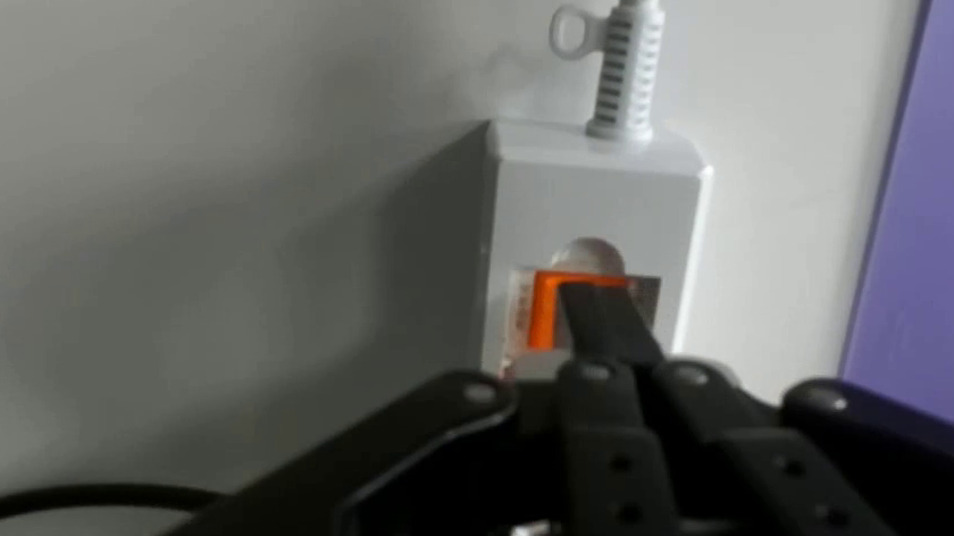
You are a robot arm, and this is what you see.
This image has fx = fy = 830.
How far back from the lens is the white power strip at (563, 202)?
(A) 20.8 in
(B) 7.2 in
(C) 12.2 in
B
